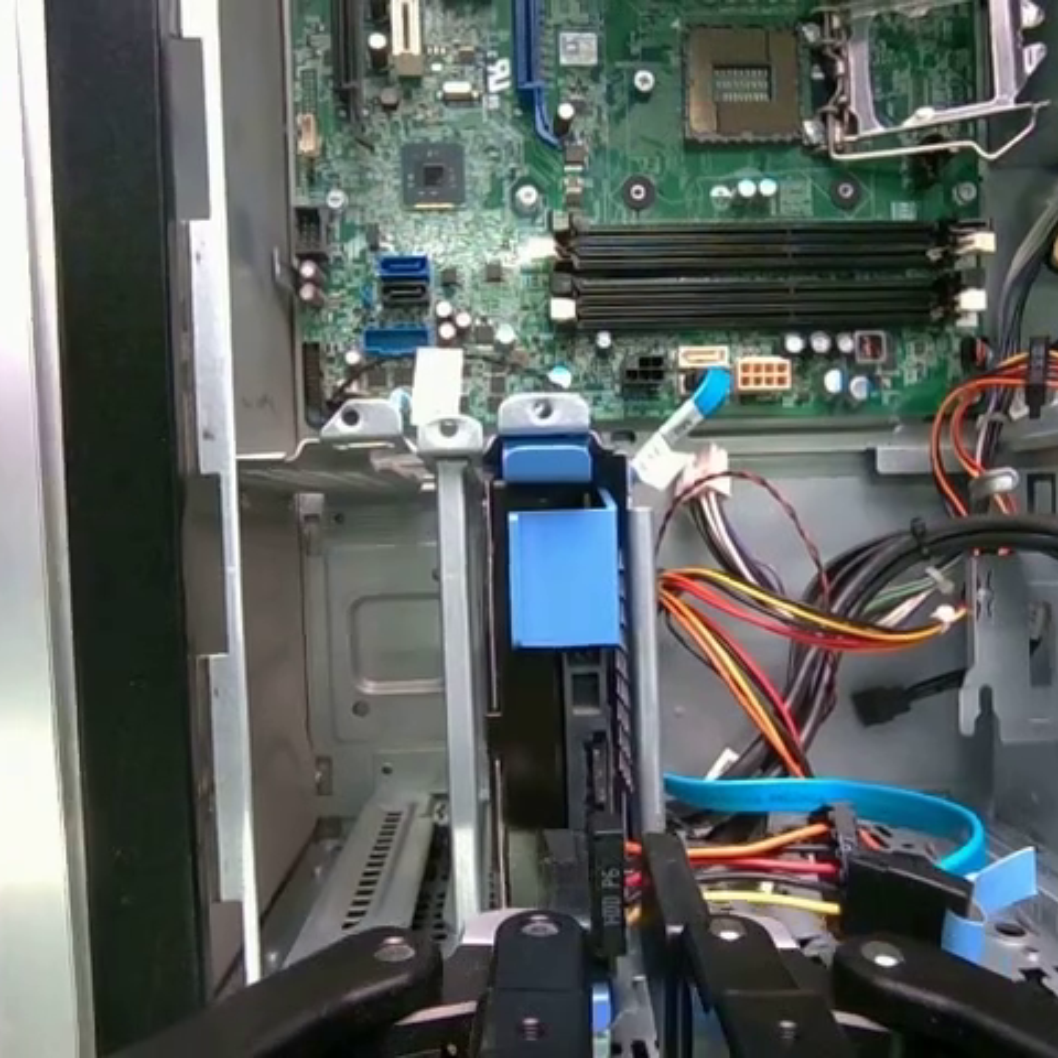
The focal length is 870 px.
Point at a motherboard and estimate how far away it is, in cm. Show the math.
Location: (594, 197)
Opposite edges: (296, 212), (977, 212)
Apparent size = 977 − 296 = 681 px
Real size ≈ 24.2 cm
Distance = focal length × real size ÷ apparent size = 870 × 24.2 ÷ 681 = 30.9 cm
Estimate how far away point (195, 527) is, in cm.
15.3
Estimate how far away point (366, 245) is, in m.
0.30
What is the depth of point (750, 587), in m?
0.26
